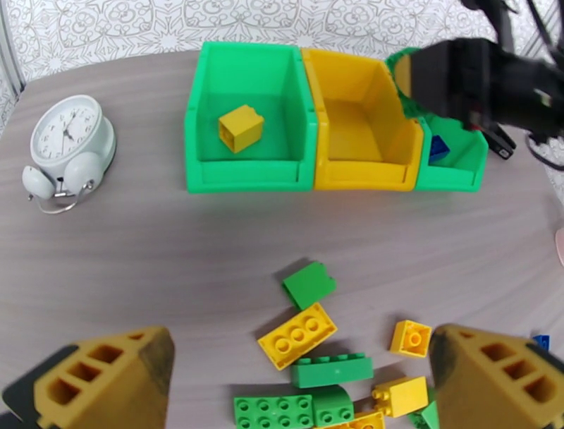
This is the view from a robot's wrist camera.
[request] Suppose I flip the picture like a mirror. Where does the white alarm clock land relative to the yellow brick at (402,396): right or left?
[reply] Right.
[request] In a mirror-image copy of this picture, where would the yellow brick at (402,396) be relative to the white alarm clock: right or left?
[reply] Left.
